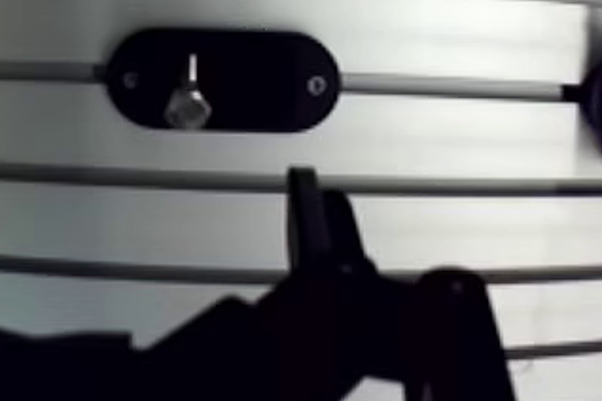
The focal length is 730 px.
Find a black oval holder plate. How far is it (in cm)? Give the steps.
Position in the image: (269, 84)
Endpoints: (104, 77), (341, 84)
Size in the image = √((341 - 104)² + (84 - 77)²) = 237 px
Actual size ≈ 10.5 cm
Depth = focal length · actual size / size in the image = 730 · 10.5 / 237 = 32.3 cm
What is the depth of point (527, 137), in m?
0.341
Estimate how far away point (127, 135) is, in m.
0.336
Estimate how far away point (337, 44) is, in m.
0.330
